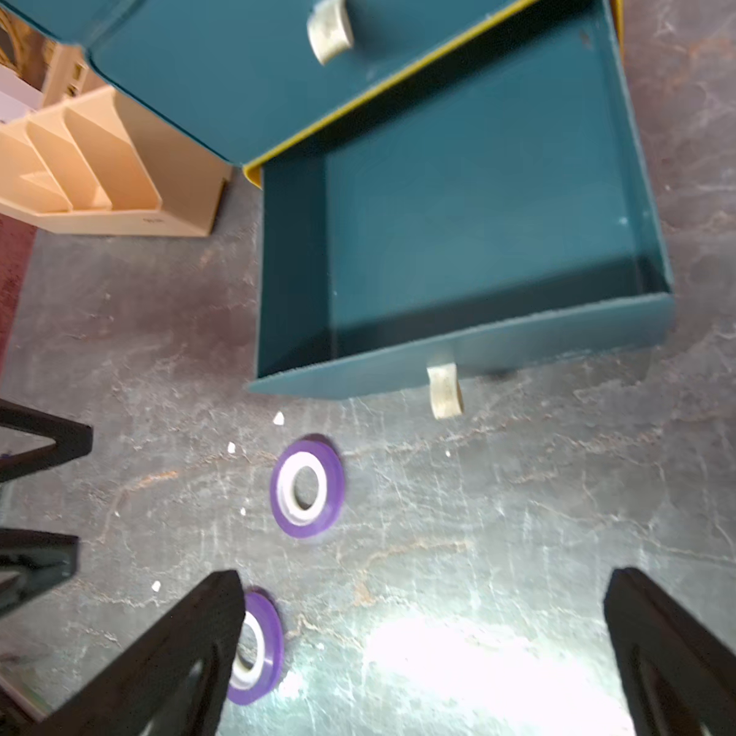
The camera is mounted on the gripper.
To center the gripper's aim on the yellow strip at pixel x=427, y=59, which vertical direction in the camera picture?

up

Which way, and how far, should the hand shift sideways to be centered on the purple roll at pixel x=304, y=522 in cm?

left by 6.9

Specify the displacement of the fingertips to the drawer at pixel x=463, y=236, resolved along the gripper's left-right, up-down and forward-back axes. [cm]

right by 2.4, up by 4.2, forward by 17.6

